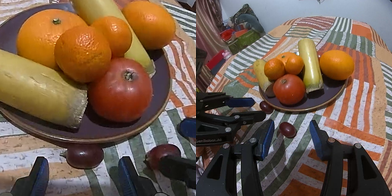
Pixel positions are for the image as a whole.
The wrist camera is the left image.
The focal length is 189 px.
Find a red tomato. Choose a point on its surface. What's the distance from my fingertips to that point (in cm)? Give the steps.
Where the fingertips would meet: at (84, 162), depth ≈ 13.1 cm
Red tomato: at (120, 92), depth ≈ 12.3 cm
Forward = object depth - fingertip depth = 12.3 - 13.1 = -0.8 cm
Right of the fingertips ≈ 2.4 cm
Down from the fingertips ≈ -4.9 cm
Straight-line distance = √(forward² + right² + down²) = √((-0.8)² + 2.4² + (-4.9)²) = 5.5 cm
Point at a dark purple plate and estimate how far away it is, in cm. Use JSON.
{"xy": [161, 88], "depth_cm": 17.3}
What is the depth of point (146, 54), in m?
0.159
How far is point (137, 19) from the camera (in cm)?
16.3
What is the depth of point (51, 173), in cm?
12.6
